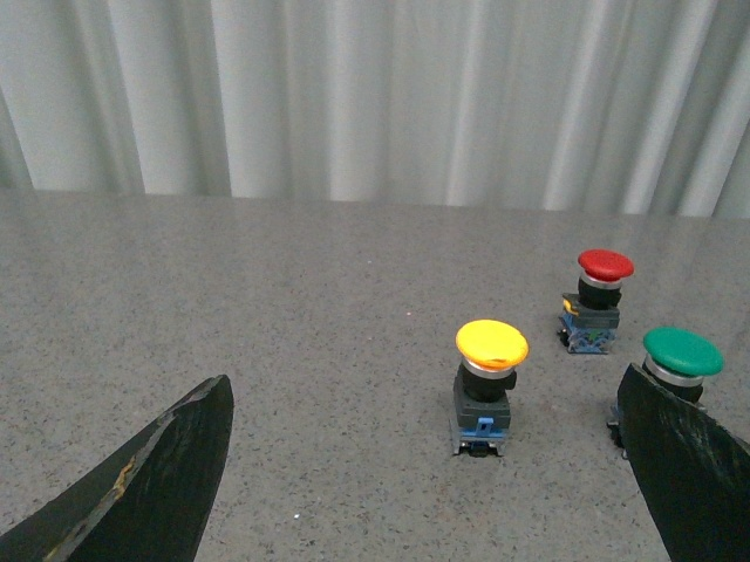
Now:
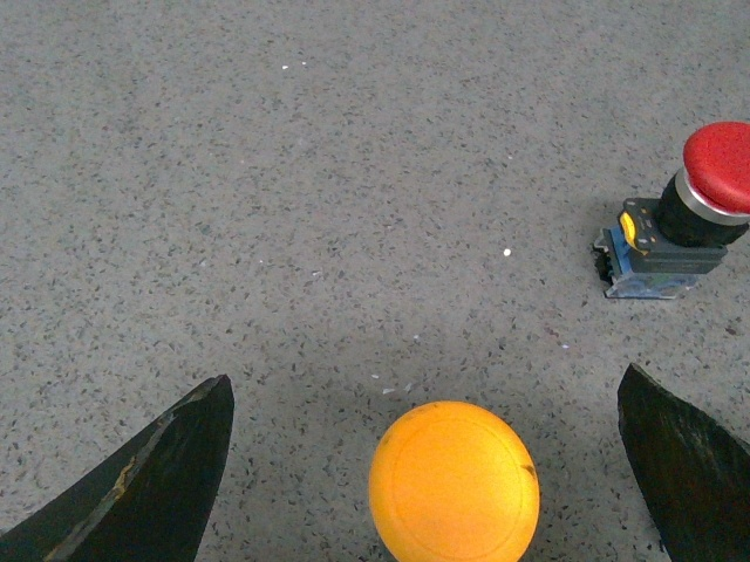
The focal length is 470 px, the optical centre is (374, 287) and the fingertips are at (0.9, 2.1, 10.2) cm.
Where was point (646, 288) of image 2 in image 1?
[588, 344]
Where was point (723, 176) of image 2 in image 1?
[599, 266]
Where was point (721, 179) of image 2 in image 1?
[598, 267]
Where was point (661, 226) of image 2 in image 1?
[582, 302]
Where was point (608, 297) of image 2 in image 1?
[570, 353]
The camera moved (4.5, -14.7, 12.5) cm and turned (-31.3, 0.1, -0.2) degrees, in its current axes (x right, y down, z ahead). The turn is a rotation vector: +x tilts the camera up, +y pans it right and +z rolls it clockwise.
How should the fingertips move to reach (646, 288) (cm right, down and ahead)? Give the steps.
Match in image 1: (588, 344)
Lens distortion: small
Without the rotation = (588, 344) rotated by (31.3, -0.1, 0.2) degrees = (606, 75)
Disparity in y = 75 - 288 = -213 px
Pixels from centre = 75 - 287 = -212 px
Depth = (focal length * move down - pixels from centre * move ahead) / disparity = (470 * (-14.7) - (-212) * 12.5) / (-213) = (-6909 - (-2650)) / (-213) = -4259 / (-213) = 20.0 cm
Right of the camera = (x - centre x) * depth / focal length = (646 - 374) * 20.0 / 470 = 11.6 cm
Down from the camera = (y - centre y) * depth / focal length = (288 - 287) * 20.0 / 470 = 0.0 cm
From the fingertips = (right, down, depth) - fingertips = (11.6, 0.0, 20.0) - (0.9, 2.1, 10.2) = (10.7, -2.1, 9.8) cm
If I closed now, would that point be between the fingertips? no
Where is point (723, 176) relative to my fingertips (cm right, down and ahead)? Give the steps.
Match in image 1: (599, 266)
Lens distortion: small
Without the rotation = (599, 266) rotated by (31.3, -0.1, 0.2) degrees = (644, -27)
Disparity in y = -27 - 176 = -203 px
Pixels from centre = -27 - 287 = -314 px
Depth = (focal length * move down - pixels from centre * move ahead) / disparity = (470 * (-14.7) - (-314) * 12.5) / (-203) = (-6909 - (-3925)) / (-203) = -2984 / (-203) = 14.7 cm
Right of the camera ≈ 11.1 cm
Down from the camera ≈ -3.6 cm
From the fingertips = (right, down, depth) - fingertips = (11.1, -3.6, 14.7) - (0.9, 2.1, 10.2) = (10.2, -5.7, 4.5) cm
If I closed now, would that point be between the fingertips? no
